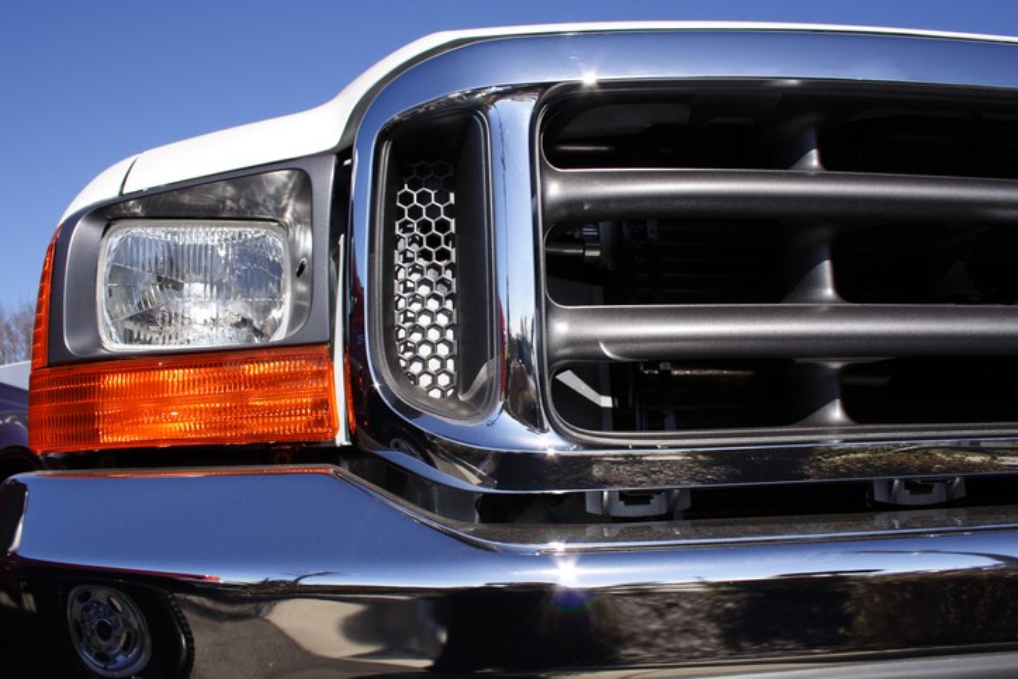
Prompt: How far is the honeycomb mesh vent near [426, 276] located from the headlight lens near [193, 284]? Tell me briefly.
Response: 0.24 metres

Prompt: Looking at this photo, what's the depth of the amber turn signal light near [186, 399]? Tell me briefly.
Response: Estimated at 1.29 metres.

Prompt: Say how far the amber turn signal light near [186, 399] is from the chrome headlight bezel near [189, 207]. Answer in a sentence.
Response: I'd say 0.20 metres.

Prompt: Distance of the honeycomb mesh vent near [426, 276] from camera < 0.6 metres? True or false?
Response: False.

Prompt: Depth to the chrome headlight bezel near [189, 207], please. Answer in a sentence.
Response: It's about 1.34 metres away.

